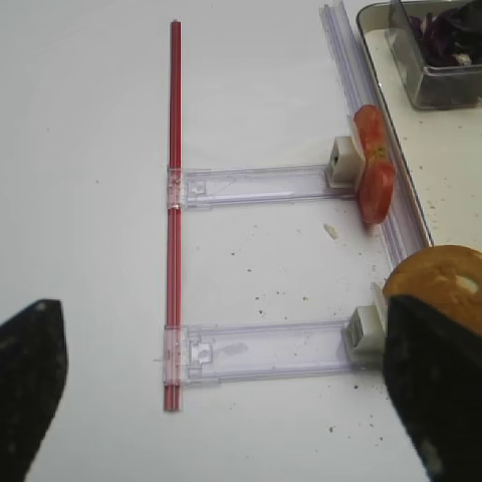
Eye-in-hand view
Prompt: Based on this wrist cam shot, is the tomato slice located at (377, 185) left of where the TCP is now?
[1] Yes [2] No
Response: [2] No

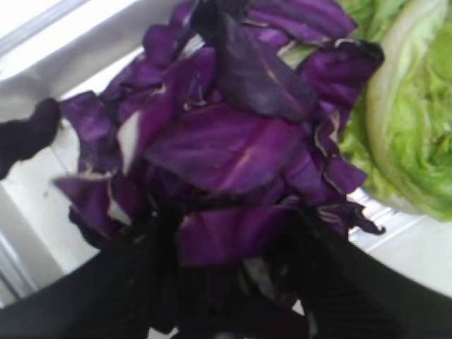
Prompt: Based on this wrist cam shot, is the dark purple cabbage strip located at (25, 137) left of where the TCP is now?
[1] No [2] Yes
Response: [2] Yes

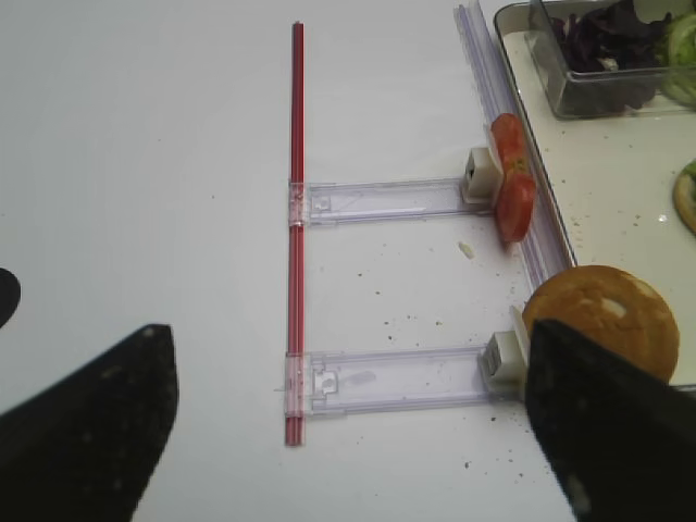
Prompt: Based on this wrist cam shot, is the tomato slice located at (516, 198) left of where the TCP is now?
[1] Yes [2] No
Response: [2] No

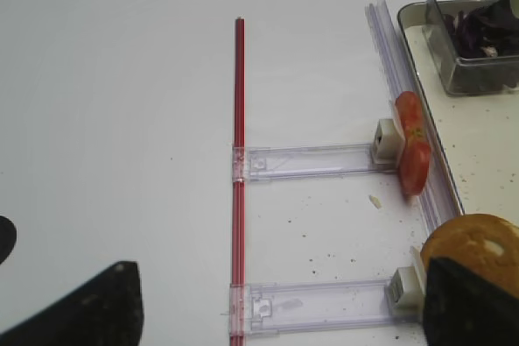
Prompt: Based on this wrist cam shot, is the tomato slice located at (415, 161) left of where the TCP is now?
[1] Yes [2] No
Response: [2] No

